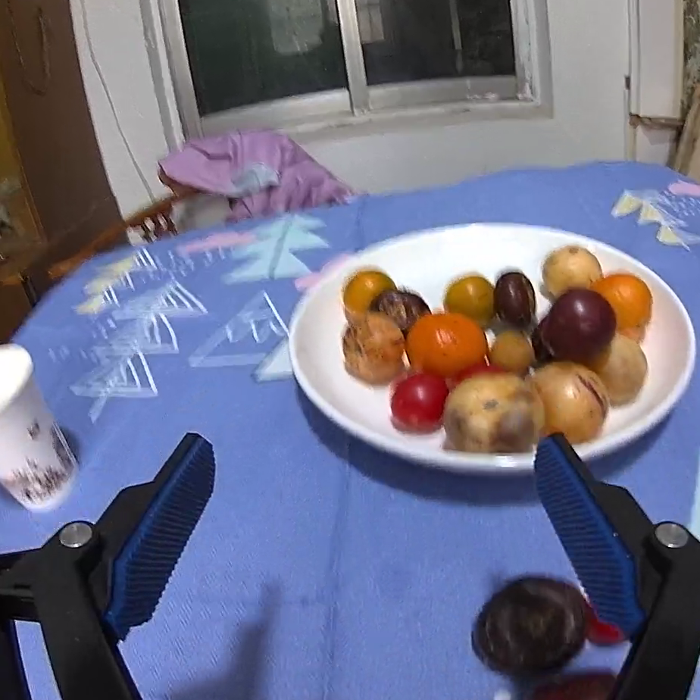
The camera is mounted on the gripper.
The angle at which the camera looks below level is 37 deg.
